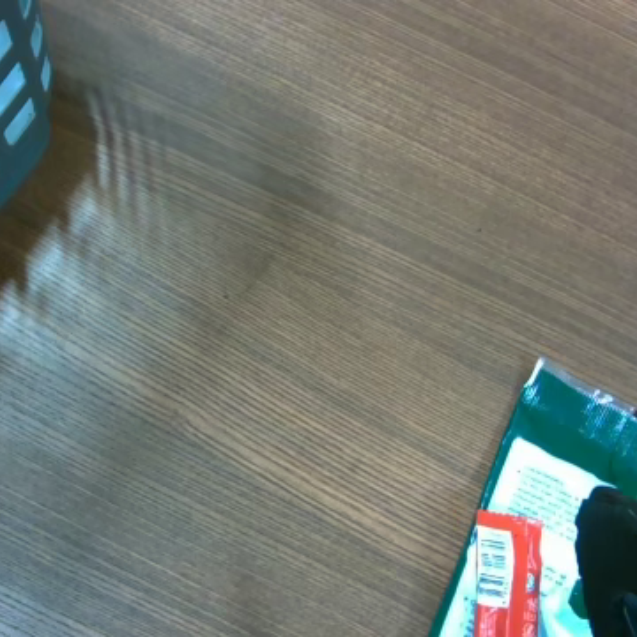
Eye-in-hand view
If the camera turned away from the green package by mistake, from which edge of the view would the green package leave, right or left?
right
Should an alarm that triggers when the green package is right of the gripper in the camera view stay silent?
no
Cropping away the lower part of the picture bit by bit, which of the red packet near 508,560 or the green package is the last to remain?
the green package
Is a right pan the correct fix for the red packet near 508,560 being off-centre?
yes
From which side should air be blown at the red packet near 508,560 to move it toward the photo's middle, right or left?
right
